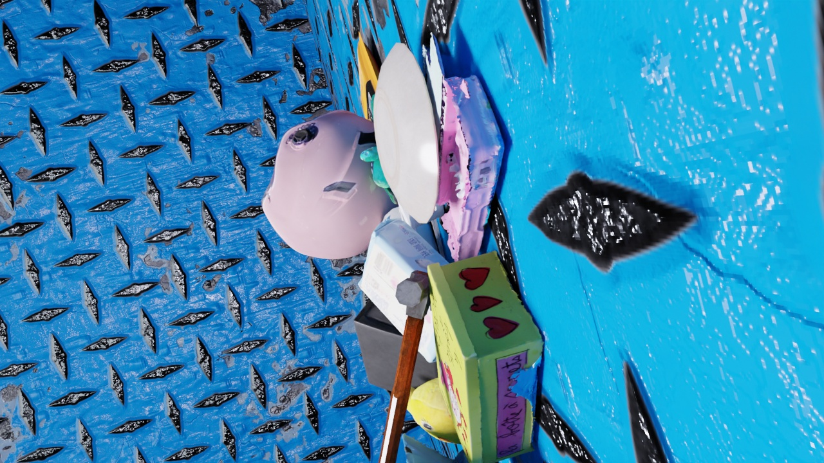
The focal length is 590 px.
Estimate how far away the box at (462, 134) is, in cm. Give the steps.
Endpoints: (432, 34), (455, 261)
Real size ≈ 22.1 cm
Apparent size = √((455 - 432)² + (261 - 34)²) = 228 px
Distance = focal length × real size / apparent size = 590 × 22.1 / 228 = 57.2 cm
